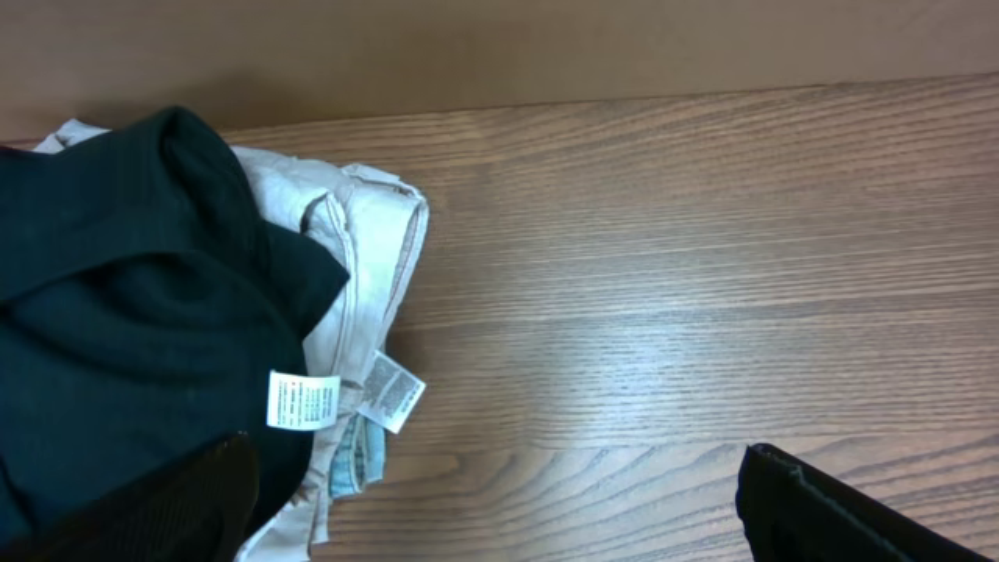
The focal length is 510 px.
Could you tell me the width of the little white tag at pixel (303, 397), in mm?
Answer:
30
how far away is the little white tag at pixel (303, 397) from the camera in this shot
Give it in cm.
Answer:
23.6
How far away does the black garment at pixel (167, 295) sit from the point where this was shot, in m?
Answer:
0.223
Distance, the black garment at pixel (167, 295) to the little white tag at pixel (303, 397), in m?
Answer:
0.074
